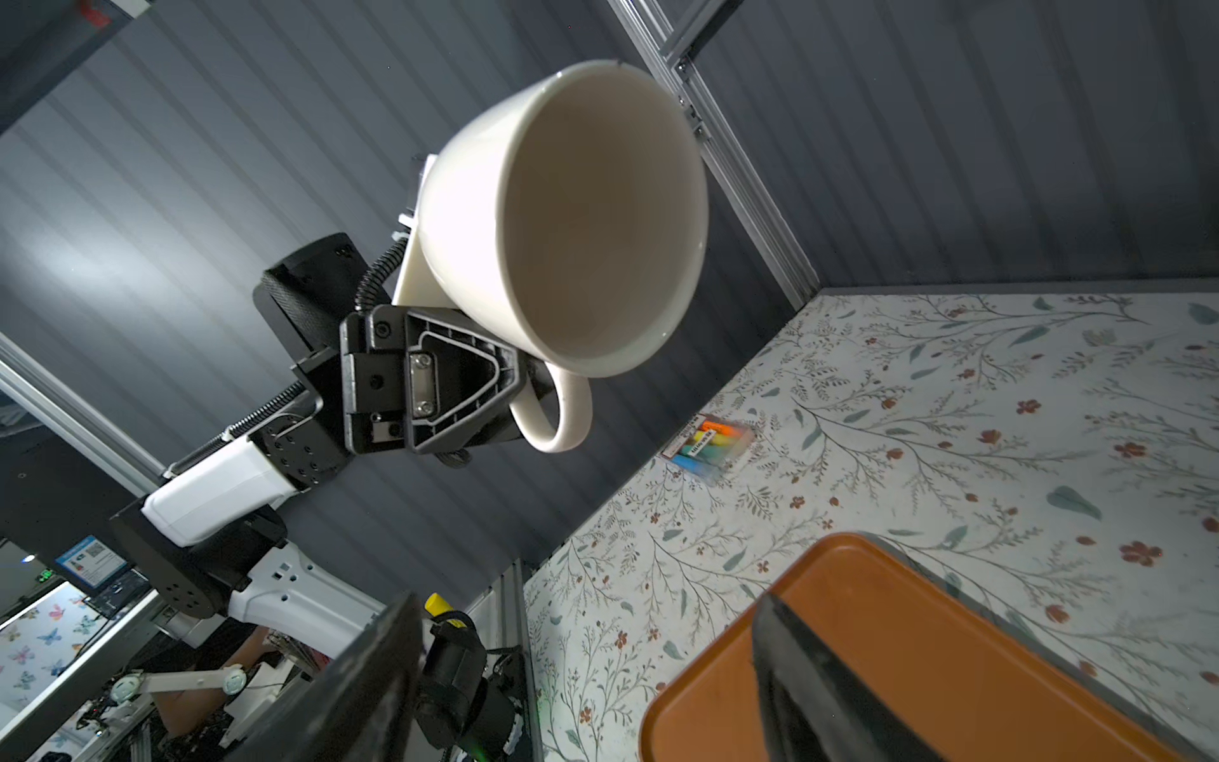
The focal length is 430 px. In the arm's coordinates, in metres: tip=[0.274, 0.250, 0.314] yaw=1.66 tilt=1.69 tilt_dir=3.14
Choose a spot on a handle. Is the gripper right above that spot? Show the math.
Handle: pixel (552, 440)
Going straight down, the gripper lands: below the picture
Gap right in the picture ~ -0.004 m
Gap up in the picture ~ 0.066 m
Picture right, in the arm's axes = (cos(yaw), sin(yaw)) = (cos(1.66), sin(1.66)) = (-0.089, 0.996)
Picture up, in the arm's axes = (-sin(yaw), cos(yaw)) = (-0.996, -0.089)
Move = gap right * picture right + gap up * picture up = -0.004 * (-0.089, 0.996) + 0.066 * (-0.996, -0.089) = (-0.065, -0.010) m
New position = tip + move = (0.274, 0.250) + (-0.065, -0.010) = (0.209, 0.240) m
Length of the move = sqrt((-0.065)**2 + (-0.010)**2) = 0.066 m
Lined up (within 0.02 m)? 0.066 >= 0.02, so no
